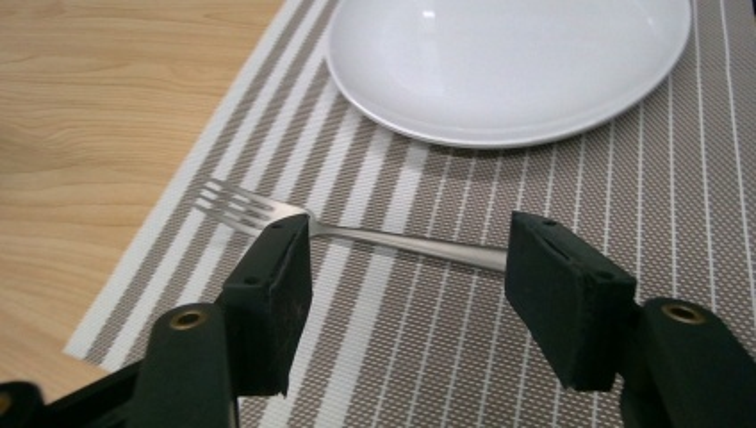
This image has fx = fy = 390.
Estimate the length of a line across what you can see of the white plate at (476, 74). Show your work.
Real size ≈ 17.1 cm
Edges: (332, 74), (665, 74)
Size in pixels = 665 − 332 = 333 px
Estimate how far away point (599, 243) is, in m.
0.171
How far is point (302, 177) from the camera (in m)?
0.220
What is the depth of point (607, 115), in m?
0.181
